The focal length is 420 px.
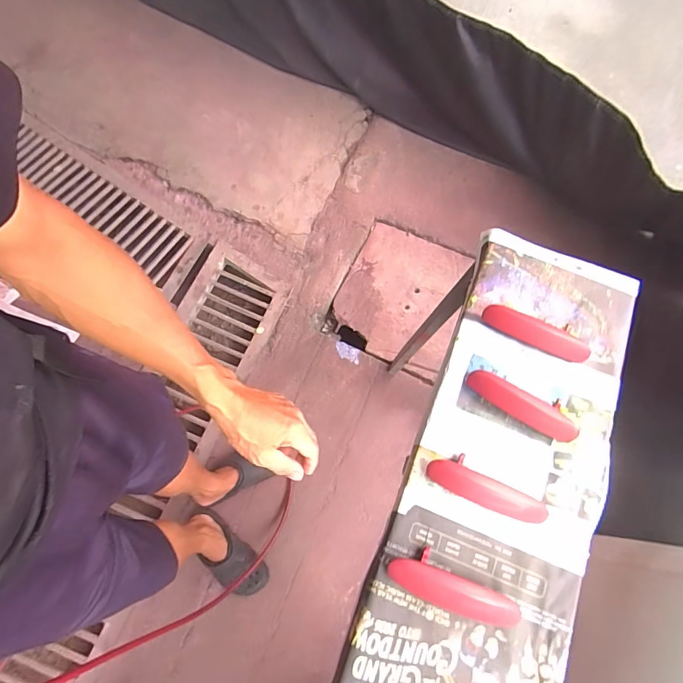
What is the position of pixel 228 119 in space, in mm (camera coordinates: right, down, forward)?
(-443, -868, 1626)

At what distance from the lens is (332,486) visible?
1211 mm

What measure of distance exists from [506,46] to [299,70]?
84.3 cm

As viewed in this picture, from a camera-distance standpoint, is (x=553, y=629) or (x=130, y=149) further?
(x=130, y=149)

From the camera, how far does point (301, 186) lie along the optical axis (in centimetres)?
154.3

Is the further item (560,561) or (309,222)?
(309,222)

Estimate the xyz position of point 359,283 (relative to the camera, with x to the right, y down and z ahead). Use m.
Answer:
(0.065, -0.203, 1.465)

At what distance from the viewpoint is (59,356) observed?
44.2 cm

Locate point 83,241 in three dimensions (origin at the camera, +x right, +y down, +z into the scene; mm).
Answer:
(-213, -82, 343)

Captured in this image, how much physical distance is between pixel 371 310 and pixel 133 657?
1182mm

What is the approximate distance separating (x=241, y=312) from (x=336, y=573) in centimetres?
85.0

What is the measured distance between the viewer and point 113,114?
1.689 meters

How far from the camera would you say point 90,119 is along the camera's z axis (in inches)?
66.20

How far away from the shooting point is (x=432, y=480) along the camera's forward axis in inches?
22.10

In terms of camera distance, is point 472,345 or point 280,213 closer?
point 472,345

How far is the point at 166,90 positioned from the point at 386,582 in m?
1.912

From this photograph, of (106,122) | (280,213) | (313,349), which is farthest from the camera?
(106,122)

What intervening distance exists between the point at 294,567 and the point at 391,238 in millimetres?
1117

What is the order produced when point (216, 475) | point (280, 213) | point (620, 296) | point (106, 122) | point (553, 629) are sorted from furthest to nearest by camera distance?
point (106, 122) → point (280, 213) → point (216, 475) → point (620, 296) → point (553, 629)

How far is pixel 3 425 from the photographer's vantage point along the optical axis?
31.7cm

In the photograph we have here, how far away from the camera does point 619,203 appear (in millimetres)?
1319

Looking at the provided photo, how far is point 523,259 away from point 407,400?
688mm

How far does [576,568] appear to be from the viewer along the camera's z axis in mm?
545
